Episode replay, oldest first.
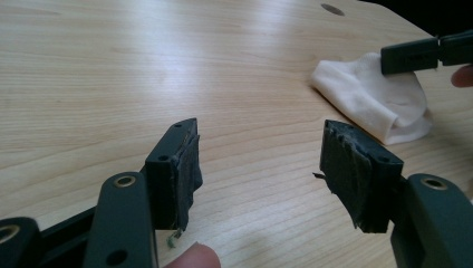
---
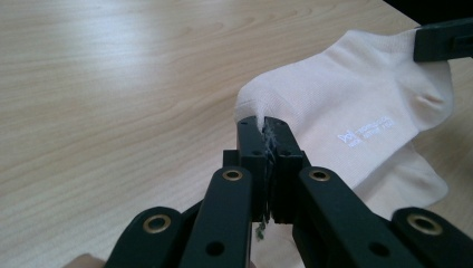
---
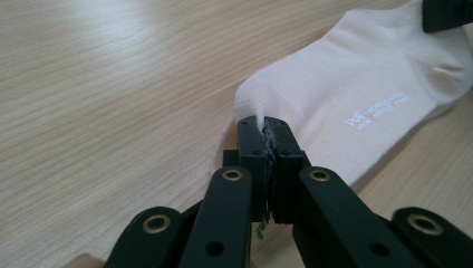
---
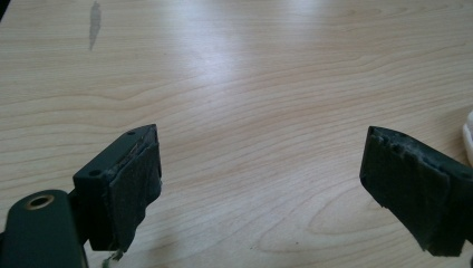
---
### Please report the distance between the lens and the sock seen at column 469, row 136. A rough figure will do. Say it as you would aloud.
Sixteen centimetres

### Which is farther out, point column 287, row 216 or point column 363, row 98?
Point column 363, row 98

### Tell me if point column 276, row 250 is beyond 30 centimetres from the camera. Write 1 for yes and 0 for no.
0

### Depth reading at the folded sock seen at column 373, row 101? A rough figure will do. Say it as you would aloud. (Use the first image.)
Twenty-one centimetres

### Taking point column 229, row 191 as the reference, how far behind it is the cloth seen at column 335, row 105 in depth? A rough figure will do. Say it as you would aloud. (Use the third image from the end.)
Eight centimetres

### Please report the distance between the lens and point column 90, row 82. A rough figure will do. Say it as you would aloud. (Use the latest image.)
Seventeen centimetres

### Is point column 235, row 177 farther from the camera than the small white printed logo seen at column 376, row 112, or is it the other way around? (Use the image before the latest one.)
The small white printed logo seen at column 376, row 112

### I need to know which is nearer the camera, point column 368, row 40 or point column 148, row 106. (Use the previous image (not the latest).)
Point column 148, row 106

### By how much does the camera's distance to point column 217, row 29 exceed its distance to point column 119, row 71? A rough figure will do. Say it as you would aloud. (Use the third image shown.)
Three centimetres

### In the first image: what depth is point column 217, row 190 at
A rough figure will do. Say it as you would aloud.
Thirteen centimetres

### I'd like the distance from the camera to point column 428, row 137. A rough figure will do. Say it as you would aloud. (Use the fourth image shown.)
Eighteen centimetres

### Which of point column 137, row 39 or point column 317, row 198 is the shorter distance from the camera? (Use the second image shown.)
Point column 317, row 198

